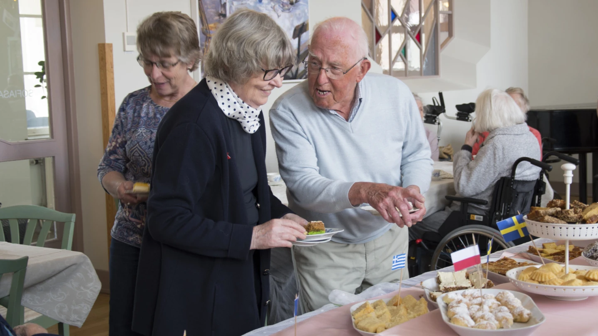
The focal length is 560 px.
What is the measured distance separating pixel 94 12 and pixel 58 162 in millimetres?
1109

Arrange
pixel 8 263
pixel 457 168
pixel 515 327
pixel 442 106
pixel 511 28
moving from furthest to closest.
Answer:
pixel 511 28 → pixel 442 106 → pixel 457 168 → pixel 8 263 → pixel 515 327

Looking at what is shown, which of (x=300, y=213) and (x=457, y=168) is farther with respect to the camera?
(x=457, y=168)

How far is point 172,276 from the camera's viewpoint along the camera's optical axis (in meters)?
1.47

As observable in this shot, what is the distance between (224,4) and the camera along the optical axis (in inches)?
184

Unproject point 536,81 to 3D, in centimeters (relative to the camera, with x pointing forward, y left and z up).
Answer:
(883, -373, 135)

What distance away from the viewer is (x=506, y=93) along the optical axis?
3811 mm

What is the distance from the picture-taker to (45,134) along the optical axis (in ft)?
13.3

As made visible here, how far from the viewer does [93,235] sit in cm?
418

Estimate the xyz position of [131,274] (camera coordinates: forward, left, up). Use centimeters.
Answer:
(190, 56, -36)

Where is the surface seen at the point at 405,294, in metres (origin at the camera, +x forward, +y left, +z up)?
(1.56, -0.29, -0.35)

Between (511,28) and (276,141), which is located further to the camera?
(511,28)

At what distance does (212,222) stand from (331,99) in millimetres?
694

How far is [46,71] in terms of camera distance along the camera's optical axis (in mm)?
4035

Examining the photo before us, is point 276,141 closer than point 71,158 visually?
Yes

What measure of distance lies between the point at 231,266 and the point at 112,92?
2804mm

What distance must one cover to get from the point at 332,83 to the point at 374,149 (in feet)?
0.94

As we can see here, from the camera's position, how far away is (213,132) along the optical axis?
1438mm

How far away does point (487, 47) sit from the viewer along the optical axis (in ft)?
26.2

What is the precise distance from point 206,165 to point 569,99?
8211mm

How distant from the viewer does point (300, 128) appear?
1.95 m

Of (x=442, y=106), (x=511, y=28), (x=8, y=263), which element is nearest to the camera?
(x=8, y=263)

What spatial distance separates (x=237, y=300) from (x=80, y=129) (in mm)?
3062
